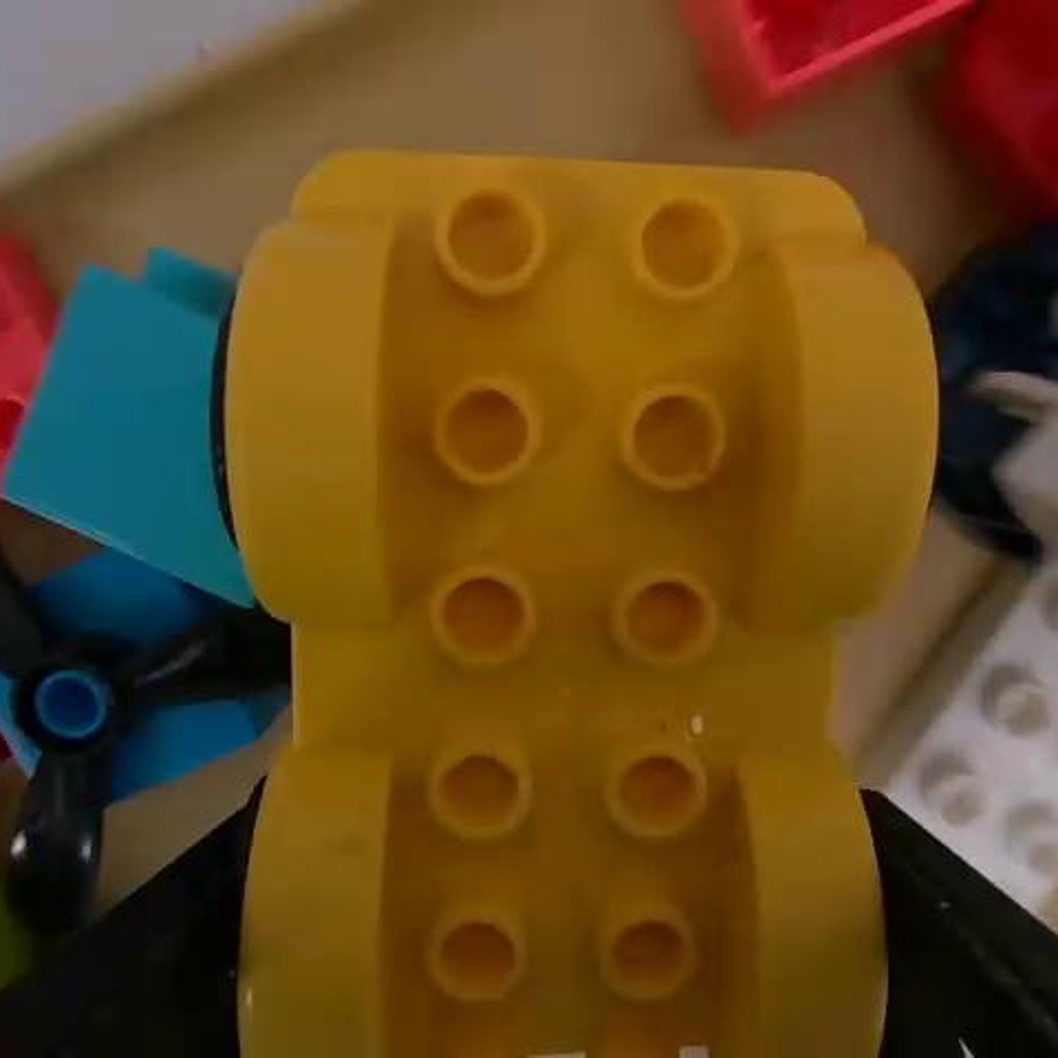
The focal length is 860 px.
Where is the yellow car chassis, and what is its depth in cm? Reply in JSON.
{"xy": [574, 532], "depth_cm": 7.4}
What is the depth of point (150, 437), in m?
0.098
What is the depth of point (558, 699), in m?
0.075
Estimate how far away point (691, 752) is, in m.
0.075
